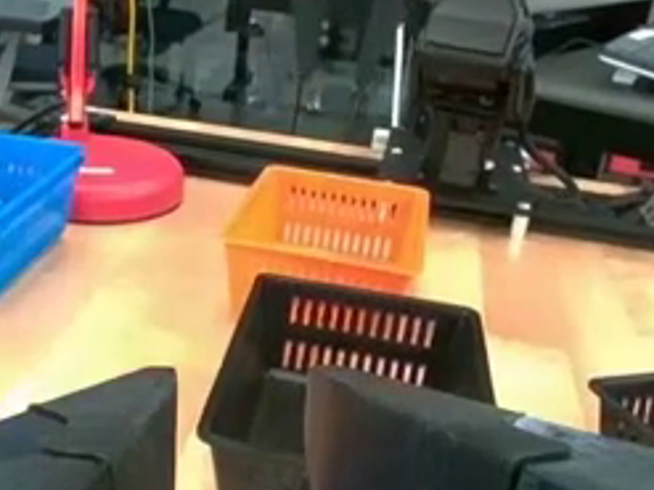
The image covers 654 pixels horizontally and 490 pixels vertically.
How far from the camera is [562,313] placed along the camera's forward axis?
57.7 centimetres

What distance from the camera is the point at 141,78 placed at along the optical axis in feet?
10.247

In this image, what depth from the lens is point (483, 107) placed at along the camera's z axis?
716 millimetres

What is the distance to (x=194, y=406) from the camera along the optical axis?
420 millimetres

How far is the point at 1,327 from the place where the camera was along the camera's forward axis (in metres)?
0.462

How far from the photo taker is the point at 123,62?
2965 millimetres

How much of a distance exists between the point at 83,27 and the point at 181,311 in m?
0.275

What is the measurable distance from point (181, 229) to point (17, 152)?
0.435ft

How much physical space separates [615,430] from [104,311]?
0.277m

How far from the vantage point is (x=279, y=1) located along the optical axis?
3.662 ft

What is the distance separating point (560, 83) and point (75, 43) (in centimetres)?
52.6

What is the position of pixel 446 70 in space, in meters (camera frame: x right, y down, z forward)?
(0.087, -0.135, 0.692)

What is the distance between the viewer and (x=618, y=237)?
2.348 feet

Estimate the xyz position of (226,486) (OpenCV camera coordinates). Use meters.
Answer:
(-0.040, 0.094, 0.333)

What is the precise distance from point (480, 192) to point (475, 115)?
0.062 meters

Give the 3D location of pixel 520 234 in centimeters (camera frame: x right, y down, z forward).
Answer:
(14.4, -0.8, 70.1)

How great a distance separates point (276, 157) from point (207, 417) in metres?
0.459

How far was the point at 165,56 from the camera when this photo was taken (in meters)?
3.131
